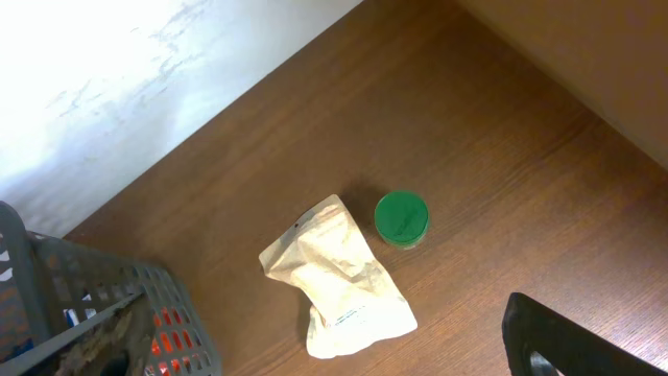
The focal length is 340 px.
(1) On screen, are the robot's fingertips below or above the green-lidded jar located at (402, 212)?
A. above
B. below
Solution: B. below
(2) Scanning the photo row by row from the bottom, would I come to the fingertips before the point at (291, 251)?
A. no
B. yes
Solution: B. yes
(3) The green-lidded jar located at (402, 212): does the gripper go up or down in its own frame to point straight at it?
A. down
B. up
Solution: A. down
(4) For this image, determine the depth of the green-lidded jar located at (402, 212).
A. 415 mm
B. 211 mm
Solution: A. 415 mm
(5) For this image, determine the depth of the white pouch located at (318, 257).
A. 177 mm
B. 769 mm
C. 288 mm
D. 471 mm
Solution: D. 471 mm
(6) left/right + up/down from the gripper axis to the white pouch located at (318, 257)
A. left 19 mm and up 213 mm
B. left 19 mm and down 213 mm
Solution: B. left 19 mm and down 213 mm
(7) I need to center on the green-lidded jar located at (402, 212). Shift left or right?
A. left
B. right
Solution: B. right
